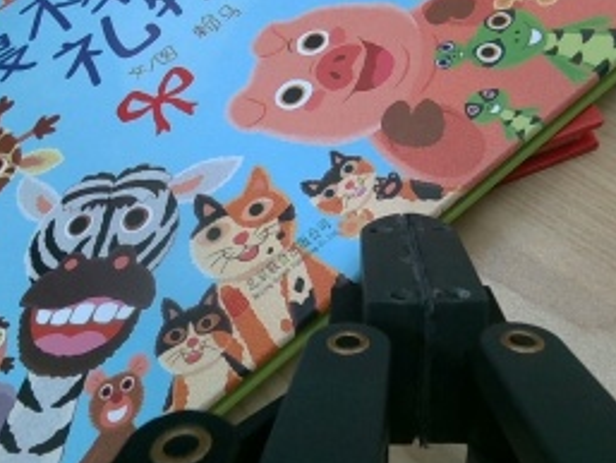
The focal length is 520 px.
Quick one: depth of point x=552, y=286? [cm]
11.1 cm
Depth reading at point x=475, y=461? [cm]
6.9 cm
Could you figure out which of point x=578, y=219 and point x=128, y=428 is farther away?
point x=578, y=219
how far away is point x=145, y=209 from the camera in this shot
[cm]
12.0 cm
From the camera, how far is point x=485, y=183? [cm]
9.6 cm
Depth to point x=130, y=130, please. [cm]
14.5 cm
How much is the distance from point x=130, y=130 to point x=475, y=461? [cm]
11.9 cm
